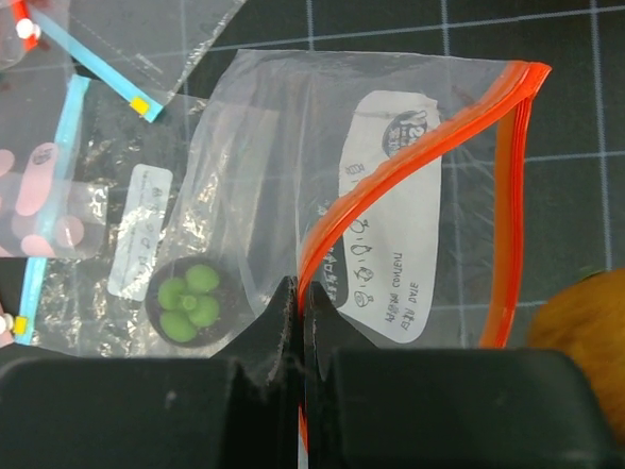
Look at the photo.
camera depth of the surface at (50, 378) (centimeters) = 3.3
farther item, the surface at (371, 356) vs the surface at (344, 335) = surface at (344, 335)
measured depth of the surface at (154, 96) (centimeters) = 33.5
